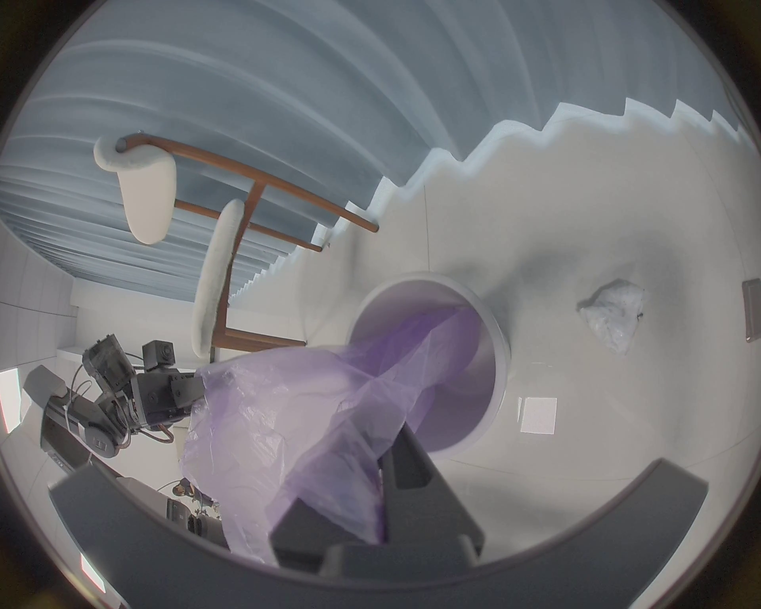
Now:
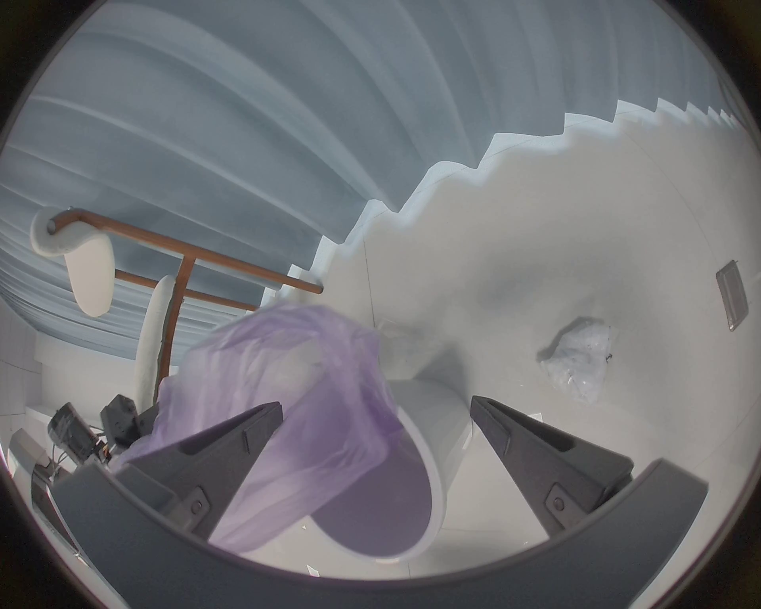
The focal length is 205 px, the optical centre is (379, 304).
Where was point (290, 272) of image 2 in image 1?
[348, 209]
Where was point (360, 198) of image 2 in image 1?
[424, 145]
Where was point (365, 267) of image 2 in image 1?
[424, 210]
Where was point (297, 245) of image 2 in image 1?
[358, 184]
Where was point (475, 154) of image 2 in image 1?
[542, 118]
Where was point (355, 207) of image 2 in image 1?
[420, 153]
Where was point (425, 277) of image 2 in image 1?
[483, 223]
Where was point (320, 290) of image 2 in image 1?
[376, 229]
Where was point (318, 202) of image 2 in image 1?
[387, 143]
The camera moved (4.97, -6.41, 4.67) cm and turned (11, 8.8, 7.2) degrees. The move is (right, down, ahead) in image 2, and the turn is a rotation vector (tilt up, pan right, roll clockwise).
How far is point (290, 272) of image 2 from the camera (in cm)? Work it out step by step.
Match in image 1: (348, 209)
Lens distortion: small
With the camera's turn undone = (348, 209) rotated by (-11, -8.8, -7.2) degrees = (309, 257)
Shift in x = 309 − 290 = 19 px
Pixels from centre = 309 − 379 = -70 px
Depth = (focal length × move right − pixels from centre × move ahead) ÷ shift = (205 × 4.97 − (-70) × 4.67) ÷ 19 = (1018.85 − (-326.9)) ÷ 19 = 1345.75 ÷ 19 = 70.8 cm
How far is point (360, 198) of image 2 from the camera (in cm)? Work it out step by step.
Match in image 1: (424, 145)
Lens distortion: too large to triangulate
Depth ≈ 52.6 cm
